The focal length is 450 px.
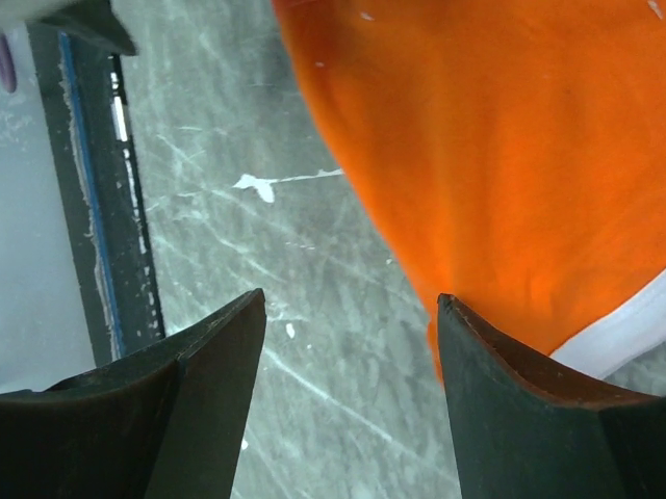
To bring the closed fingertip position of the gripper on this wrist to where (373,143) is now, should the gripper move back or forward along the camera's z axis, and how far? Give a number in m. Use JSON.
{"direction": "forward", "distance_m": 0.045}

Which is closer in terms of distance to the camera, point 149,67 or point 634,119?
point 634,119

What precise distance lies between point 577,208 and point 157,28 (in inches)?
10.58

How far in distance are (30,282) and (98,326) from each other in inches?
6.01

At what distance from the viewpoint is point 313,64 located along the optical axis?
20.1 centimetres

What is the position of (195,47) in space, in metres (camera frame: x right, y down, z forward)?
(-0.080, -0.118, 0.268)

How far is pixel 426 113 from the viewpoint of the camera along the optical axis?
0.583 feet

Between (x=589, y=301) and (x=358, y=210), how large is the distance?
0.349 ft

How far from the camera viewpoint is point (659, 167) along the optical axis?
0.130 meters

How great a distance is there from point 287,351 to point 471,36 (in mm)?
189

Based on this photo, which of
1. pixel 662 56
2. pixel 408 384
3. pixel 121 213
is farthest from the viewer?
pixel 121 213

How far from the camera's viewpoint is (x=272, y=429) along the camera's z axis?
288mm

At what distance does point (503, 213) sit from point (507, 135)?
2.8 cm

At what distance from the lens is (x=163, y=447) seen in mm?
78

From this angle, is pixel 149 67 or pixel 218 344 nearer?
pixel 218 344

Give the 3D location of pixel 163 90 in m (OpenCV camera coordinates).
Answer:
(-0.107, -0.101, 0.295)

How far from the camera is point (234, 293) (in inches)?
11.29

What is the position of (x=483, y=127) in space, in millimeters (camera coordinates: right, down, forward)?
(56, -45, 163)

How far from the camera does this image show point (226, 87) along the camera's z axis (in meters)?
0.258

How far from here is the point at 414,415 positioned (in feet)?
0.707

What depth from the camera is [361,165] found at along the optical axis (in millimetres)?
200

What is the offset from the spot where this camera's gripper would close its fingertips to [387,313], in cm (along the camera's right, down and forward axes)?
(2.1, 1.3, 6.5)

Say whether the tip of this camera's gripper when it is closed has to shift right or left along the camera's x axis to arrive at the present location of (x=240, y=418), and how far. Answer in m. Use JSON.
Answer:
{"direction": "left", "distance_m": 0.030}

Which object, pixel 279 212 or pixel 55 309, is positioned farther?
pixel 55 309

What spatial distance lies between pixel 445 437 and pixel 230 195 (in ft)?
0.580

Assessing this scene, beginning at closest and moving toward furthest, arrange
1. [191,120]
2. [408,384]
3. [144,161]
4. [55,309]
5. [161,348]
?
[161,348], [408,384], [191,120], [144,161], [55,309]

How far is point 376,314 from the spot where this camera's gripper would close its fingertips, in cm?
7.3
